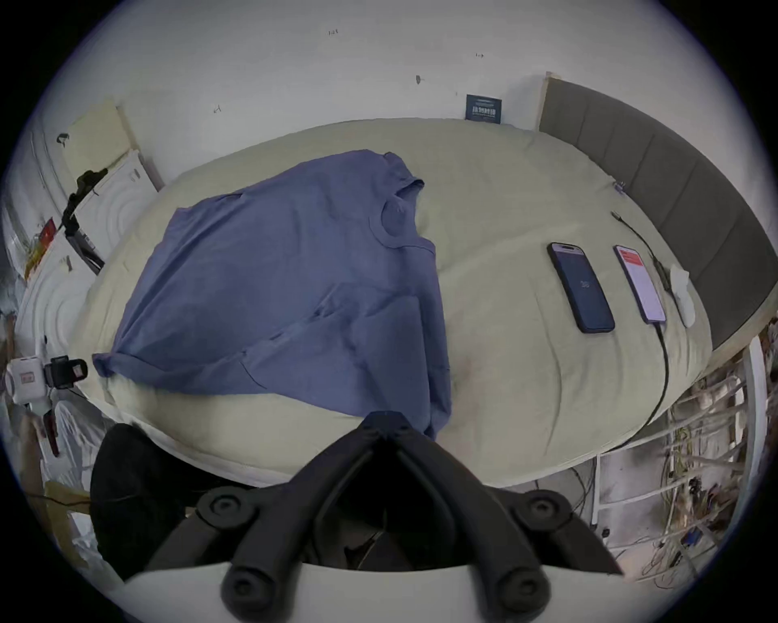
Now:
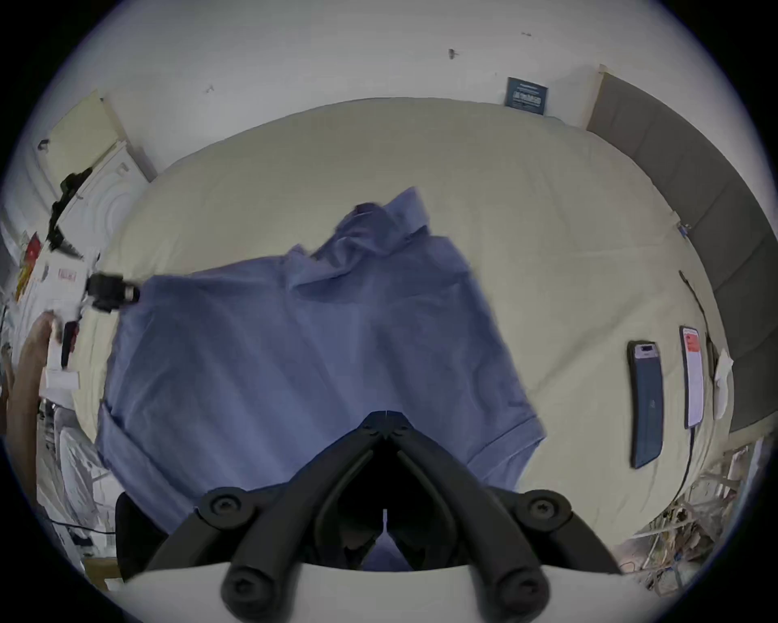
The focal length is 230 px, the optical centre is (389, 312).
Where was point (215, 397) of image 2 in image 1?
[241, 285]
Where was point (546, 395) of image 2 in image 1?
[470, 260]
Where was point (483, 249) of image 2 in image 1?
[424, 195]
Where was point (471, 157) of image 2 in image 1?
[425, 153]
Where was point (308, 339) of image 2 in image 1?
[313, 242]
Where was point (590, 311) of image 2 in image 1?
[505, 222]
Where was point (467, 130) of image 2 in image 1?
[426, 138]
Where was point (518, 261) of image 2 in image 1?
[448, 199]
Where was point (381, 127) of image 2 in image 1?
[362, 140]
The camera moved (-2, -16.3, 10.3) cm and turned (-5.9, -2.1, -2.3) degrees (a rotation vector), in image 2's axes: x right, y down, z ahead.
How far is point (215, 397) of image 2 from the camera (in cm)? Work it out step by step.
Match in image 1: (241, 285)
Lens distortion: too large to triangulate
Depth ≈ 18.1 cm
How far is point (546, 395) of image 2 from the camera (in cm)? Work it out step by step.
Match in image 1: (470, 260)
Lens distortion: too large to triangulate
Depth ≈ 16.3 cm
